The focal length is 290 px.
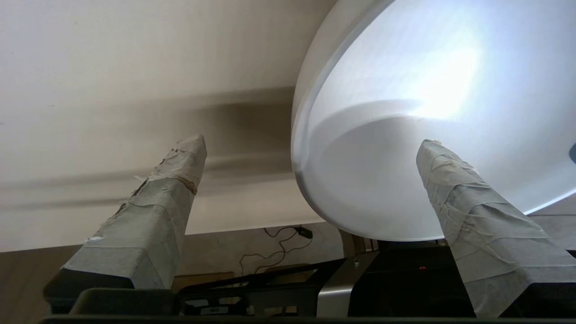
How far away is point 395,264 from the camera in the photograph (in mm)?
467

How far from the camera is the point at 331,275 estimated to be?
45.8 cm

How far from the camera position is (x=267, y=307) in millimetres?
446

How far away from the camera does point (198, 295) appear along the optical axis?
0.43 metres

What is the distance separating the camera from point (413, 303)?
1.394 ft

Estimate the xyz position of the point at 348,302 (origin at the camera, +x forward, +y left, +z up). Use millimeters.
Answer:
(442, -89, -207)

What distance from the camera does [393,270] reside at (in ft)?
1.51

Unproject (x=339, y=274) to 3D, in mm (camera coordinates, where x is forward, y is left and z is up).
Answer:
(459, -77, -171)

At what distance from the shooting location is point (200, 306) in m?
0.43

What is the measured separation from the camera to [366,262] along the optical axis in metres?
0.47

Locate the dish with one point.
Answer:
(404, 112)
